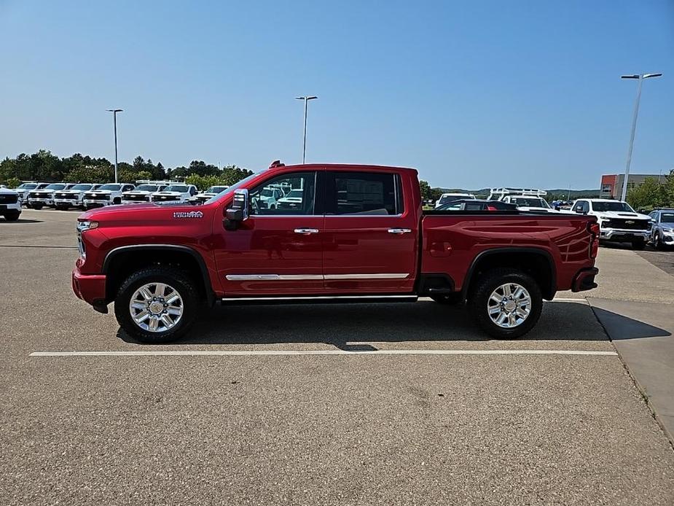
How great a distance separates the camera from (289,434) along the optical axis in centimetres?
352

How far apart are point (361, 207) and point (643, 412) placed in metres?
3.20

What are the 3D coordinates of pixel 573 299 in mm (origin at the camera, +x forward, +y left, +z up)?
(8312, -3835, -749)

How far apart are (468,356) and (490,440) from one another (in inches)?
70.0

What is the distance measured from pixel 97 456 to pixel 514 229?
4.59m

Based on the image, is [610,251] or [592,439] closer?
[592,439]

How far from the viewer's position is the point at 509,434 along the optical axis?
3578mm

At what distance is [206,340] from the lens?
560cm

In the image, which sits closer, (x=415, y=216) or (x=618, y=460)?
(x=618, y=460)

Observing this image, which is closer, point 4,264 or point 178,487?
point 178,487

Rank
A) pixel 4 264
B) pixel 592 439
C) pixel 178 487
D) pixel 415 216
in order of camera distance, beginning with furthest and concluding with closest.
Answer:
pixel 4 264, pixel 415 216, pixel 592 439, pixel 178 487

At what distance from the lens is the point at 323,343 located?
5555 mm

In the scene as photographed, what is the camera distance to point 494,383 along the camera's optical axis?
4.53 m

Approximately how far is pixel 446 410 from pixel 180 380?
2253 millimetres

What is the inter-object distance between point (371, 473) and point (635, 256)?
52.4ft

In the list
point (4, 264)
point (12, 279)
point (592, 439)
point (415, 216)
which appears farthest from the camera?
point (4, 264)

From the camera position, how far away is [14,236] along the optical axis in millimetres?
15836

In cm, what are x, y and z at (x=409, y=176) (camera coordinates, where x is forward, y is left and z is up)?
(583, -83, 87)

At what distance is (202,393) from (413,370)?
191cm

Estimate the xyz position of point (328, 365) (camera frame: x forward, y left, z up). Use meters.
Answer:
(4.89, 0.08, -1.07)

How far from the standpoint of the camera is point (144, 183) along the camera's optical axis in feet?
119

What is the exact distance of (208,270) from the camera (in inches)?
212

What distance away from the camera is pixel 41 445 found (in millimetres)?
3293
